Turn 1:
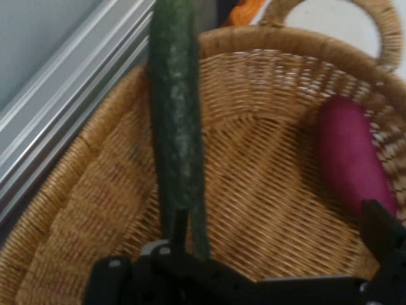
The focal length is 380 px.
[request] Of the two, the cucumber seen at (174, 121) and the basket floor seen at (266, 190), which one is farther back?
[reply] basket floor
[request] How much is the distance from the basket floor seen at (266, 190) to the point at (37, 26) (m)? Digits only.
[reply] 0.298
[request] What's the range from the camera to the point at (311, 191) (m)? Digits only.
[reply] 0.321
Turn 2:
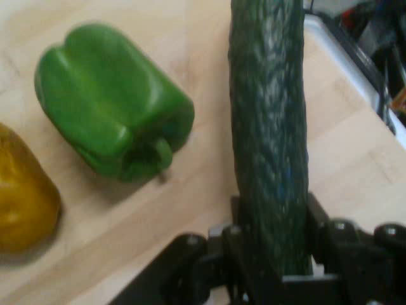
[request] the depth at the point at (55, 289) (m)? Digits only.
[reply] 0.233
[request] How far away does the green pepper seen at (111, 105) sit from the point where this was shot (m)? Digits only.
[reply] 0.188
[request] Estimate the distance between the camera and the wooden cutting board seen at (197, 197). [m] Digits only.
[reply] 0.241
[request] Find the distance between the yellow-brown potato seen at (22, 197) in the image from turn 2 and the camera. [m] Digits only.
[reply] 0.205
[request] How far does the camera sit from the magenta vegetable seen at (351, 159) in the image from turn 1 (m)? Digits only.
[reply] 0.292
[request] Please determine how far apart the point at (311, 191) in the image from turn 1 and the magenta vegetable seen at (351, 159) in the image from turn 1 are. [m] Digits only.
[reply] 0.045
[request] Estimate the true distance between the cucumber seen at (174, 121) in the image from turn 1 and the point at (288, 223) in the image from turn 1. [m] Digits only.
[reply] 0.130
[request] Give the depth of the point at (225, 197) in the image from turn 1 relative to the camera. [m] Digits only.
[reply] 0.321
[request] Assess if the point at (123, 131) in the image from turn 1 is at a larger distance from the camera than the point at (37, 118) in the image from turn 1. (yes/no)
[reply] no
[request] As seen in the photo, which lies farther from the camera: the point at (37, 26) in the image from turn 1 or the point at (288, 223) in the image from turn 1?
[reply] point at (37, 26) in the image from turn 1
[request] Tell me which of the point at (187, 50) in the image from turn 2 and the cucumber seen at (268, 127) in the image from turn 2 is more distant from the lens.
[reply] point at (187, 50) in the image from turn 2
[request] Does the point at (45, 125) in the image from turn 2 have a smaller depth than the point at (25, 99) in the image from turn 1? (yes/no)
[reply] yes
